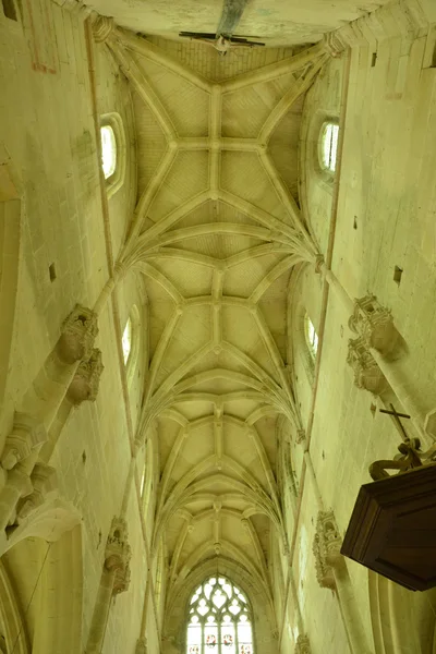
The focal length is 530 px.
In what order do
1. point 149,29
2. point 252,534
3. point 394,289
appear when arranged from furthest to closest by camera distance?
point 252,534
point 149,29
point 394,289

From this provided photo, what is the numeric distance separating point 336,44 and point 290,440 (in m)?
11.3

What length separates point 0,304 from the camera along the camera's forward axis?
6281 mm

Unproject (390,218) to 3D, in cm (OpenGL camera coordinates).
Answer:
(259, 163, -794)

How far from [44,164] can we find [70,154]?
1274 mm

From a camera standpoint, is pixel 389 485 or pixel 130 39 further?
pixel 130 39

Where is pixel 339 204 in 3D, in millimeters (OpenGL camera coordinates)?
(2451, 2473, -10672)

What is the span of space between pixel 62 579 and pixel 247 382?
9.00 metres

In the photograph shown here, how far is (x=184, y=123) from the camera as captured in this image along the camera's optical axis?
45.2ft

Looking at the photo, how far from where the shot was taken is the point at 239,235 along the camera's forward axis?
50.1 feet

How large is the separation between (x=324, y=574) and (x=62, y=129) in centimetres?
892

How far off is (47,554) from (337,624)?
5.70 m

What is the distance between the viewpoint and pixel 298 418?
1438 cm

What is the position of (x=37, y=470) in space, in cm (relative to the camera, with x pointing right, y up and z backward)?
(-212, -168, -621)

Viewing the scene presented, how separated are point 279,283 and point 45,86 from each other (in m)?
9.84

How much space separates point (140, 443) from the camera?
13.3 meters

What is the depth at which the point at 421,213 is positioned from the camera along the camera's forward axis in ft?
22.6

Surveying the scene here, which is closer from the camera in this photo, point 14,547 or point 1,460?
point 1,460

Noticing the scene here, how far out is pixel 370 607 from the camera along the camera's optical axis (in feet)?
27.2

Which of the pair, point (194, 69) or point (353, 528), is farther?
point (194, 69)

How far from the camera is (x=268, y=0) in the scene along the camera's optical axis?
8367 millimetres

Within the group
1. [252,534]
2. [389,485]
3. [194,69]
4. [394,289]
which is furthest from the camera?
[252,534]

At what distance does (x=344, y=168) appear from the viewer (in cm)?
1017
